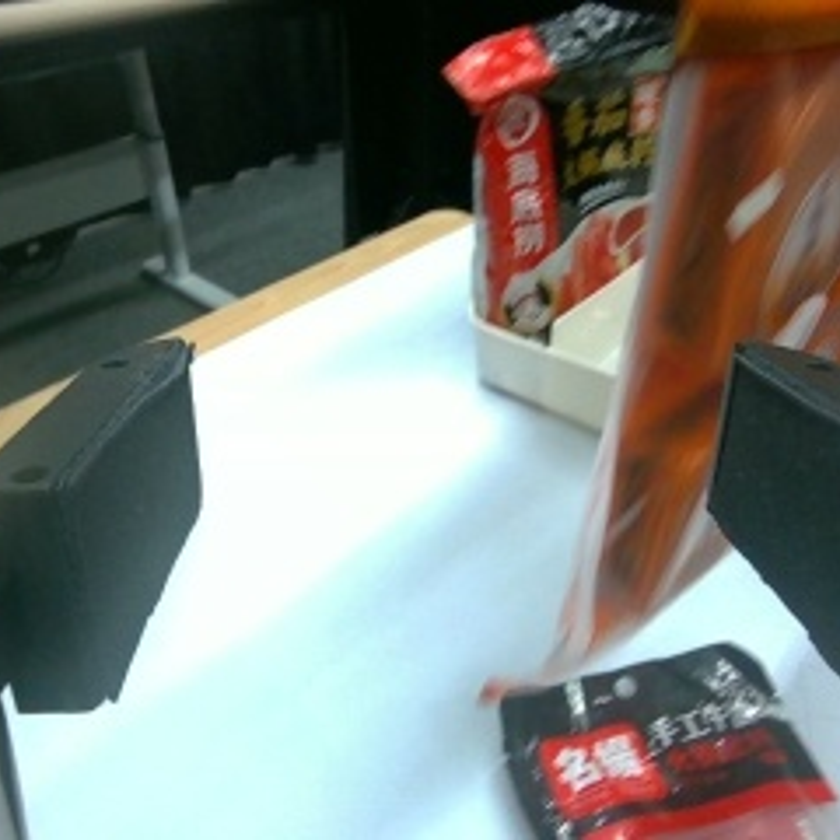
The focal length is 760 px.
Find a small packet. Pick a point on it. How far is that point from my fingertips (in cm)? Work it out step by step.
Where the fingertips would meet: pixel (442, 388), depth: about 10.8 cm
Small packet: pixel (652, 747), depth: about 29.1 cm
Forward = object depth - fingertip depth = 29.1 - 10.8 = 18.3 cm
Right of the fingertips: about 8.9 cm
Down from the fingertips: about 13.0 cm
Total distance = sqrt(forward^2 + right^2 + down^2) = sqrt(18.3^2 + 8.9^2 + 13.0^2) = 24.1 cm
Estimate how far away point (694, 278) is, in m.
0.145
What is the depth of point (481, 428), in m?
0.464
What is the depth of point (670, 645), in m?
0.339
